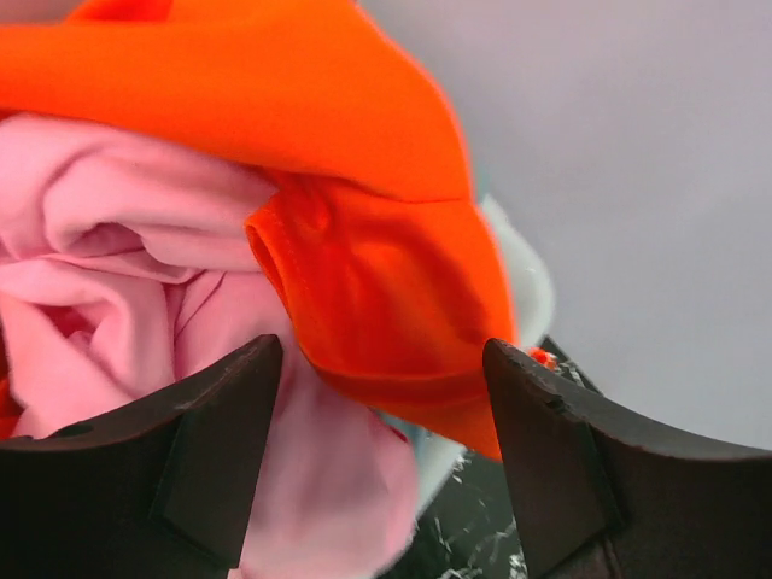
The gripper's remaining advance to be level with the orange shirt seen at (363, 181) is 0.03 meters.
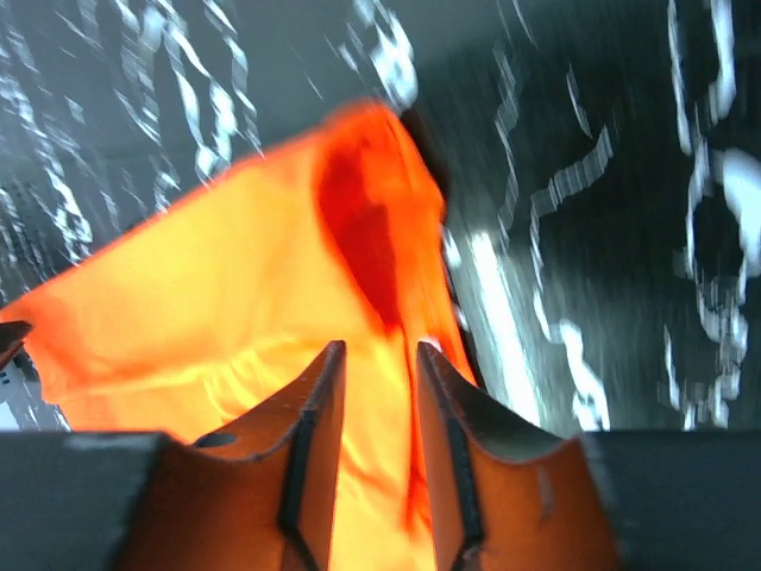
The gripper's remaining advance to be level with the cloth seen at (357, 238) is 0.06 meters.
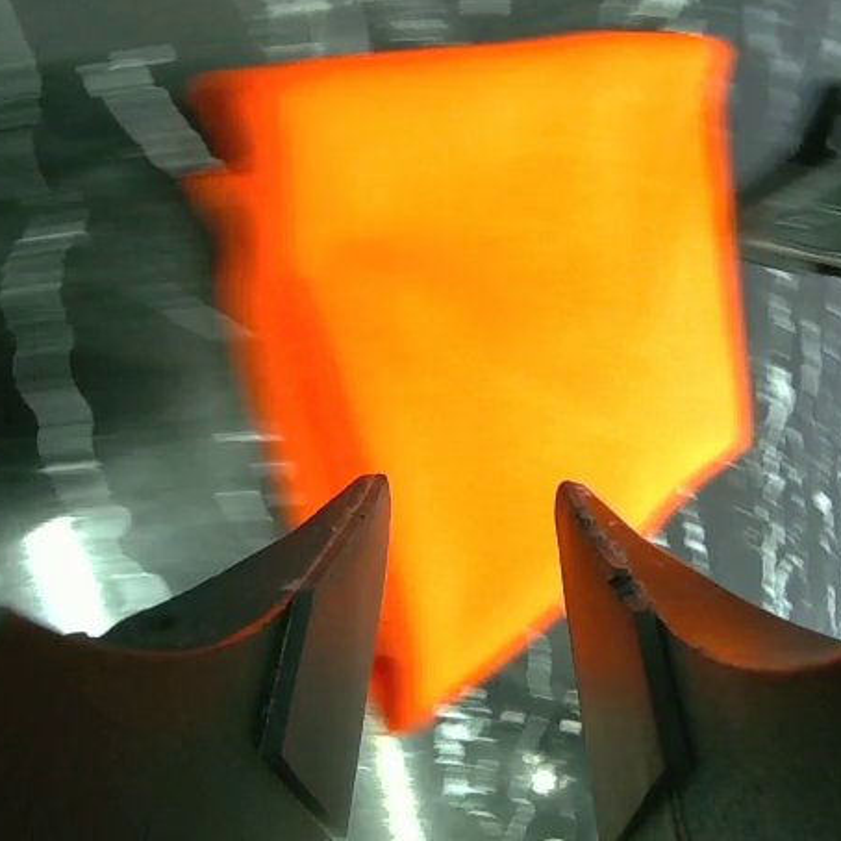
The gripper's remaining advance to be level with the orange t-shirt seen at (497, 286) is 0.09 meters.
